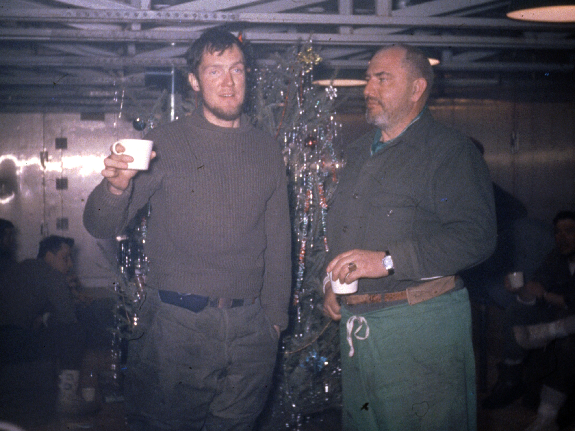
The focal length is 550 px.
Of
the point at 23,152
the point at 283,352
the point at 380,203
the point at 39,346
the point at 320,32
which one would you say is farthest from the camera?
the point at 23,152

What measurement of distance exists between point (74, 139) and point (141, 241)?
910 cm

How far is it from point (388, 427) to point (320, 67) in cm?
319

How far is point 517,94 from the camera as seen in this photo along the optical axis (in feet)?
28.7

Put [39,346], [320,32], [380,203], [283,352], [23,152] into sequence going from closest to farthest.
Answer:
[380,203]
[283,352]
[39,346]
[320,32]
[23,152]

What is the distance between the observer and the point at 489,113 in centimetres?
938

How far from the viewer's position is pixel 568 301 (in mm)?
4528

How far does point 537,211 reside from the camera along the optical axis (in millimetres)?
8674

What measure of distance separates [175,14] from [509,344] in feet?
12.7

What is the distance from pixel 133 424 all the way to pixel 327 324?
1.78 metres

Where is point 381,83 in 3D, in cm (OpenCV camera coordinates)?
(40, -56, 236)

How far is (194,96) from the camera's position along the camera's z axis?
169 inches

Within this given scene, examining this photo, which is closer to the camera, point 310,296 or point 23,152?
point 310,296

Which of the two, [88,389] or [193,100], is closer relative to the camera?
[193,100]

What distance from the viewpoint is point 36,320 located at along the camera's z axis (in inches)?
197

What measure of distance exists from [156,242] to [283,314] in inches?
25.7

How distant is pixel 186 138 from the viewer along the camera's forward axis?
8.05 feet

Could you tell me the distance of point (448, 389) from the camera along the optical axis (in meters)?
2.15

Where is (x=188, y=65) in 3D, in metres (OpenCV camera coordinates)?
(-0.46, -0.69, 2.57)

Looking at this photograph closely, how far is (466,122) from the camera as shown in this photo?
389 inches

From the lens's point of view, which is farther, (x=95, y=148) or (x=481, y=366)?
(x=95, y=148)

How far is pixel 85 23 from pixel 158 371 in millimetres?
3820

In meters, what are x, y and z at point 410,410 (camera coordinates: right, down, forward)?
(0.48, 0.76, 2.15)
